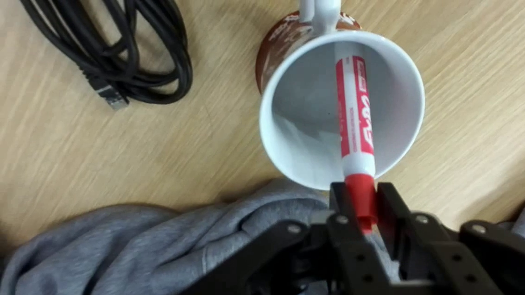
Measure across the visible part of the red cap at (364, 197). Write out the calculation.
Real size ~ 2.6 cm
Opposite edges: (357, 173), (373, 224)
Apparent size = sqrt((373 - 357)**2 + (224 - 173)**2) = 53 px
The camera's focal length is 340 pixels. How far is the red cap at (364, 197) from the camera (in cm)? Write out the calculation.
Distance from the camera = focal length * real size / apparent size = 340 * 2.6 / 53 = 16.7 cm
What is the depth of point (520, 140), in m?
0.33
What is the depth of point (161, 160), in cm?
28.3
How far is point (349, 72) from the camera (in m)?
0.19
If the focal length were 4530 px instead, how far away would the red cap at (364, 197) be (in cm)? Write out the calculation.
Distance from the camera = focal length * real size / apparent size = 4530 * 2.6 / 53 = 222.2 cm
